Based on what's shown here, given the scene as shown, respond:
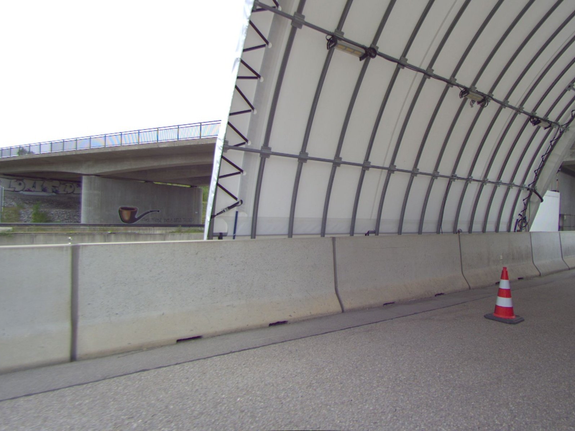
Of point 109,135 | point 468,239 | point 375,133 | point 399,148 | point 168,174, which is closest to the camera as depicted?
point 375,133

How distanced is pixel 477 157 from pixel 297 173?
204 inches

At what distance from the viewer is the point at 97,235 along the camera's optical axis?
22.2 meters

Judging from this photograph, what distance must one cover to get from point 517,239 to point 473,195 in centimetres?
165

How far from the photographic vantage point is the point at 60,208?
166 feet

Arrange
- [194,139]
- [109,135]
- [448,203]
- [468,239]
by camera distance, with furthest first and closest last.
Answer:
[109,135] > [194,139] > [448,203] > [468,239]

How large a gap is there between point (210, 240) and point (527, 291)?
21.6ft

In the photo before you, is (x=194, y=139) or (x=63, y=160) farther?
(x=63, y=160)

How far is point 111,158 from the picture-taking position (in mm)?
37169

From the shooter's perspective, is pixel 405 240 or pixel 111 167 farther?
pixel 111 167

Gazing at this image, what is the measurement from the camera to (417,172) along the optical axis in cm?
727

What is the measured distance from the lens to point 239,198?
549cm

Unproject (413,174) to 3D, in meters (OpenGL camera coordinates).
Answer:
(2.67, 0.83, -7.35)

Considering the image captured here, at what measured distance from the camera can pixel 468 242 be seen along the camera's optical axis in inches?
303

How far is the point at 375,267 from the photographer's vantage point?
6.09m

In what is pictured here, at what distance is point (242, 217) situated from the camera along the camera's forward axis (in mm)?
5632

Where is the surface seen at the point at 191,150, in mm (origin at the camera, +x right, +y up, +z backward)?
(-7975, 5261, -30257)

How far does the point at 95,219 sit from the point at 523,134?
133ft

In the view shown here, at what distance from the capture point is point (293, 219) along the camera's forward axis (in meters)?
5.96

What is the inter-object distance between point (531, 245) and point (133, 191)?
132 feet

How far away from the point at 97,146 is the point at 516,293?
3738cm

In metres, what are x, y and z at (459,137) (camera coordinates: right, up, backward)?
(3.83, 1.67, -7.68)
